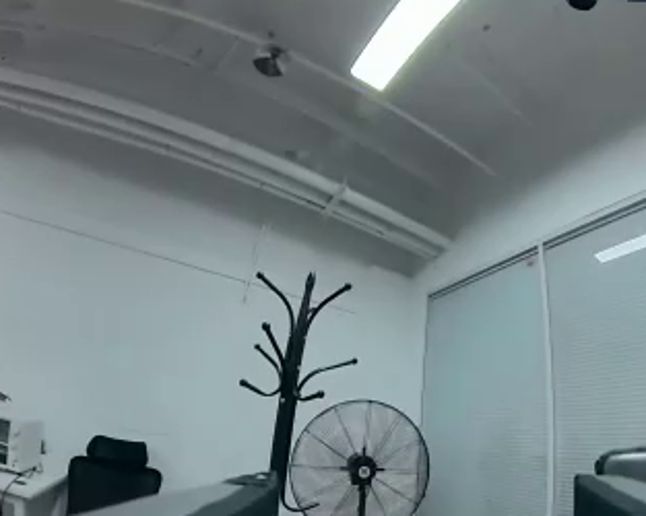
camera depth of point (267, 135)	263 cm
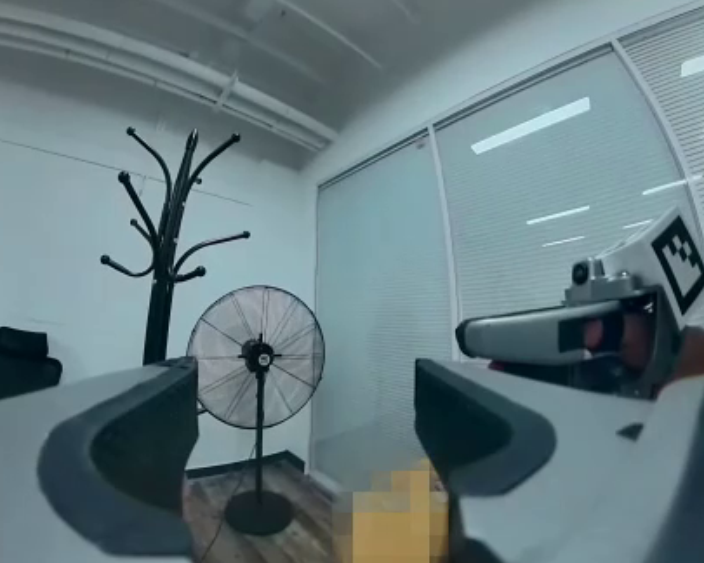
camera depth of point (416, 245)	147 cm
